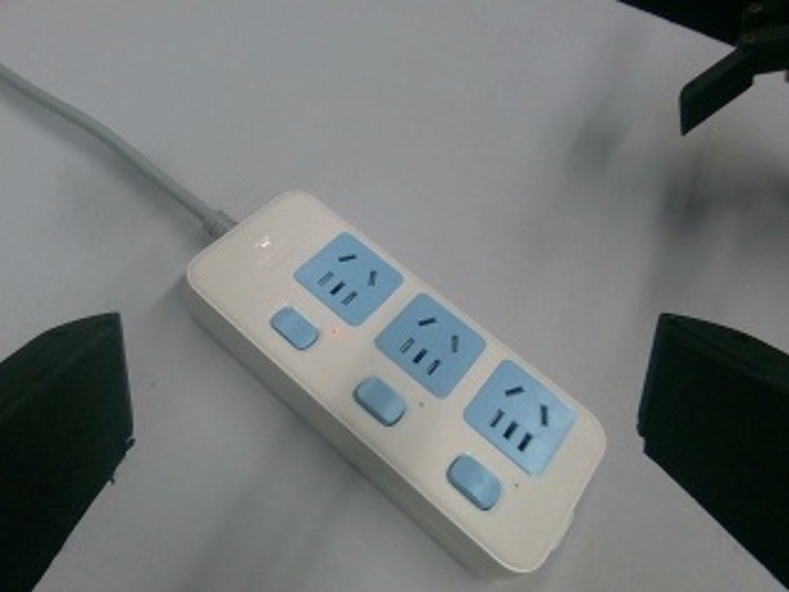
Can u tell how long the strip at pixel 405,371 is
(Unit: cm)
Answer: 16.7 centimetres
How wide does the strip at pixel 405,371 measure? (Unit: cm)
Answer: 7.4 centimetres
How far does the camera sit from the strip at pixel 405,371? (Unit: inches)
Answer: 7.9 inches
